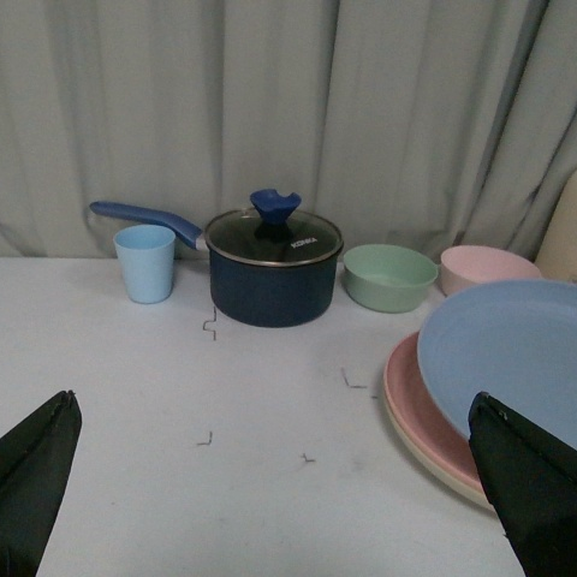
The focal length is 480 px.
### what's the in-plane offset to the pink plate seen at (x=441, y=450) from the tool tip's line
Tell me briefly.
Just 17.4 cm to the right and 23.8 cm down.

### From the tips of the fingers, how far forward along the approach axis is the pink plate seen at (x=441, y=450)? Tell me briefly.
19.9 cm or so.

